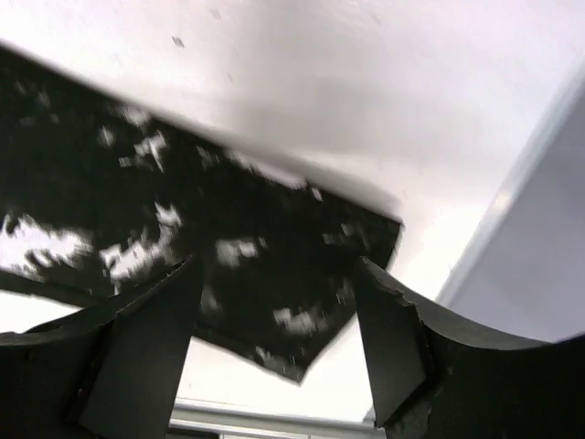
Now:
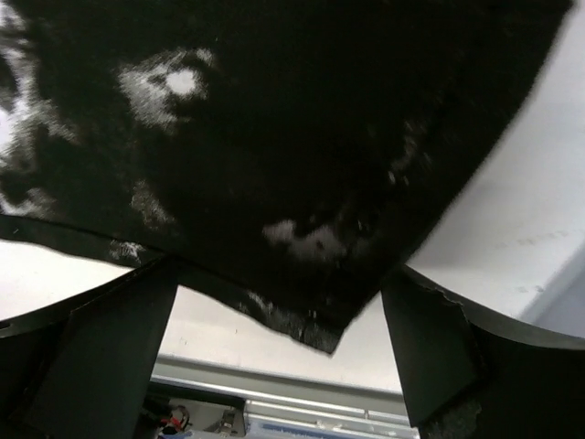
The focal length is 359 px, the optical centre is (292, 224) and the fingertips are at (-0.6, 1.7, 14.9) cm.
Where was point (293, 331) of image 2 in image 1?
[280, 369]
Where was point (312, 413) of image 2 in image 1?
out of view
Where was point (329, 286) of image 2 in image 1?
[304, 343]
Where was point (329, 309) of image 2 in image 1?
[302, 356]
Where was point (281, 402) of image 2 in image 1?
[246, 434]
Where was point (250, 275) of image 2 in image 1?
[259, 337]
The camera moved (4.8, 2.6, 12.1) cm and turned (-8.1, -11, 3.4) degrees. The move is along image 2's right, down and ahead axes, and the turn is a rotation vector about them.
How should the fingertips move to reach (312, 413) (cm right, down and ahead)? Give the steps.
Match in image 1: out of view, so can't triangulate
Estimated depth ≈ 27.8 cm
Right of the camera ≈ 1.5 cm
Down from the camera ≈ 14.8 cm
From the fingertips = (right, down, depth) − fingertips = (1.5, 14.8, 27.8) − (-0.6, 1.7, 14.9) = (2.1, 13.1, 12.9) cm
Between the fingers? no
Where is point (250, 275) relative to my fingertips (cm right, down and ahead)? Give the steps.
Match in image 1: (259, 337)
Lens distortion: small
With the camera's turn undone = (259, 337) rotated by (8.1, 11, -3.4) degrees = (333, 283)
Shift in x = 333 − 250 = 83 px
Pixels from centre = 333 − 292 = 41 px
Depth = (focal length × move right − pixels from centre × move ahead) / shift = (359 × 4.8 − 41 × 12.1) / 83 = (1723.2 − 496.1) / 83 = 1227.1 / 83 = 14.8 cm
Right of the camera = (x − centre x) × depth / focal length = (250 − 292) × 14.8 / 359 = -1.7 cm
Down from the camera = (y − centre y) × depth / focal length = (275 − 224) × 14.8 / 359 = 2.1 cm
From the fingertips = (right, down, depth) − fingertips = (-1.7, 2.1, 14.8) − (-0.6, 1.7, 14.9) = (-1.1, 0.4, -0.1) cm
Between the fingers? yes
